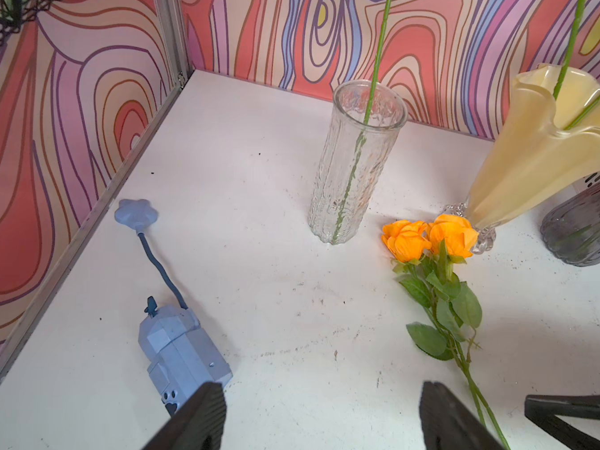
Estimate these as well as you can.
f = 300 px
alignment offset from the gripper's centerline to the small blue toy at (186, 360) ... left: 122 mm, then down: 134 mm
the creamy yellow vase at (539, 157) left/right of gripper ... right
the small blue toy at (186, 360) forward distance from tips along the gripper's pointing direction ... 132 mm
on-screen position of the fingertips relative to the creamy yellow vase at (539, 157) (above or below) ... below
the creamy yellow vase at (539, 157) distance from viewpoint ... 319 mm
